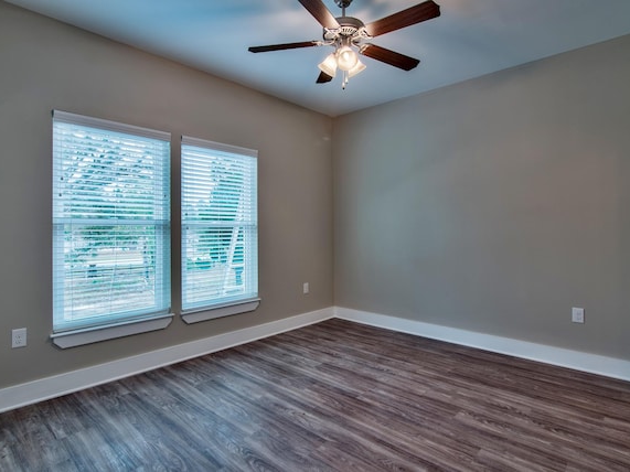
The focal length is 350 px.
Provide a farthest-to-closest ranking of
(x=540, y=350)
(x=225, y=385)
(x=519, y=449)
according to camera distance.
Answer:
(x=540, y=350), (x=225, y=385), (x=519, y=449)

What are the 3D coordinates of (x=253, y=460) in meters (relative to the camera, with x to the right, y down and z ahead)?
(-0.32, 1.16, 1.80)

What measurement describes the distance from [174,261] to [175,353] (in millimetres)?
826

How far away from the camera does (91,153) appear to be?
2.61 m

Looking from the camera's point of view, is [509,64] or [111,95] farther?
[509,64]

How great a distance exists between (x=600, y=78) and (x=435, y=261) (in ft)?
6.77

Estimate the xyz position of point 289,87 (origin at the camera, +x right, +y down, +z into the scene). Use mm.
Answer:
(-273, -1573, 3706)

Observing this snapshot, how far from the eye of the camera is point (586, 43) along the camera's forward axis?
2.88m

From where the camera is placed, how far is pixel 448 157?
370 centimetres

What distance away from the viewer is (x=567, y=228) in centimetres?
304

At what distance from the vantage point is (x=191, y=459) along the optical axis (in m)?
1.81

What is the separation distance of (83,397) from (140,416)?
0.58 meters

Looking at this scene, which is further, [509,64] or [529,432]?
[509,64]

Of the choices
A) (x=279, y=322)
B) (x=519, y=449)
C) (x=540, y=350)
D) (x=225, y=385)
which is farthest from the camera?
(x=279, y=322)

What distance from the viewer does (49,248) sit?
2431mm

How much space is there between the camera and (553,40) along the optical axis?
9.24 feet

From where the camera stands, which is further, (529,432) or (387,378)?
(387,378)

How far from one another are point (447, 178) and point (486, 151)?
17.0 inches

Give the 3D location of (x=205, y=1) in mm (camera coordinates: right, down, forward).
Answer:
(-721, -1541, 2281)

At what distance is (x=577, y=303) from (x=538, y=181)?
109 cm

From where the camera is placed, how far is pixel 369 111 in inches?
171

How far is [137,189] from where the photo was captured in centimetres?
286

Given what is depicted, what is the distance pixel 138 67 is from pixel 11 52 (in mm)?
833
